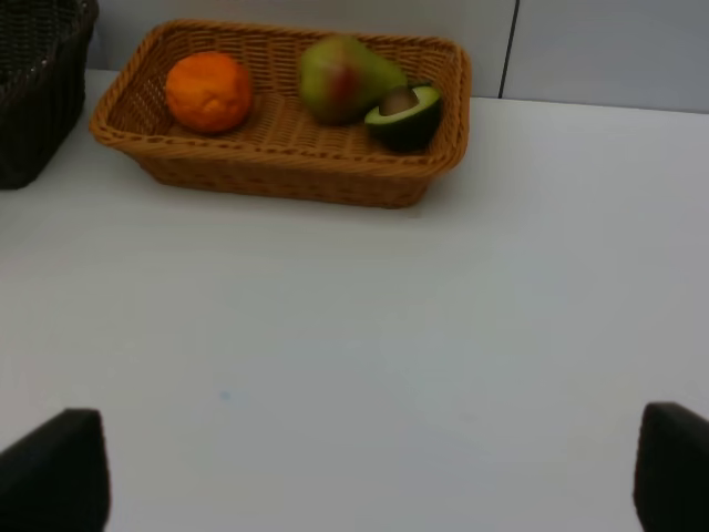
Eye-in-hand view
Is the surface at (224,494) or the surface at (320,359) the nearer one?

the surface at (224,494)

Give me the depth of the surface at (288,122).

24.9 in

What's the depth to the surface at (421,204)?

22.4 in

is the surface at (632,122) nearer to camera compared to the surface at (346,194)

no

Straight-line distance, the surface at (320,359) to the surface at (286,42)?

13.1 in

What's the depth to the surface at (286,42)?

25.3 in

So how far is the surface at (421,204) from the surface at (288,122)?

6.2 in

